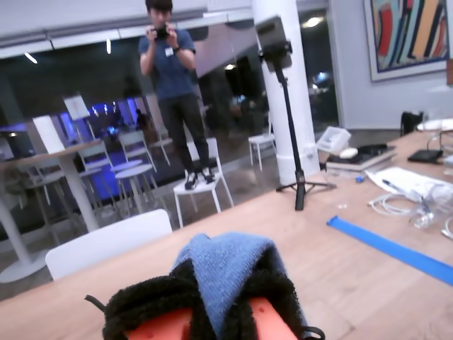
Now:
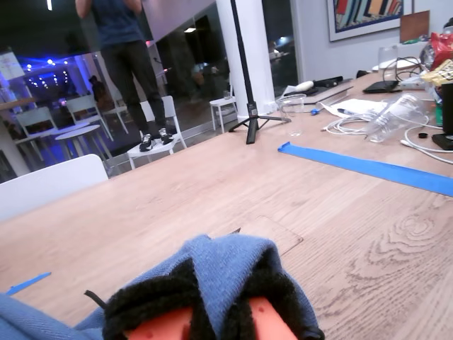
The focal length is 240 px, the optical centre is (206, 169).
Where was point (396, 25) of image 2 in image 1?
[442, 68]
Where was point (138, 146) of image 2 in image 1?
[183, 185]
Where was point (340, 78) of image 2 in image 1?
[384, 145]
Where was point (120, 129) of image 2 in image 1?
[163, 160]
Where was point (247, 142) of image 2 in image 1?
[296, 209]
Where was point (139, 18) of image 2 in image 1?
[191, 73]
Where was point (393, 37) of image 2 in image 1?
[439, 79]
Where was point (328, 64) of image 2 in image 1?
[370, 102]
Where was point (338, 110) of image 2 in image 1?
[383, 181]
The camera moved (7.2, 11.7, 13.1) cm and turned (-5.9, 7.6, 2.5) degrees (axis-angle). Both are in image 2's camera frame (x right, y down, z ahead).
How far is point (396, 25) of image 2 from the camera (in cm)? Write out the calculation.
Match in image 1: (442, 68)
Lens distortion: too large to triangulate
Depth by eye: about 283.1 cm
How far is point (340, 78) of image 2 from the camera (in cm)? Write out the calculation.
Match in image 1: (384, 145)
Lens distortion: small
Without the rotation = (384, 145) rotated by (5.9, -7.6, -2.5) degrees = (340, 116)
Disparity in y = 116 - 78 = 38 px
Pixels from centre = 116 - 169 = -53 px
Depth = (focal length * move down - pixels from centre * move ahead) / disparity = (240 * 11.7 - (-53) * 13.1) / 38 = (2808 - (-694.3)) / 38 = 3502.3 / 38 = 92.2 cm
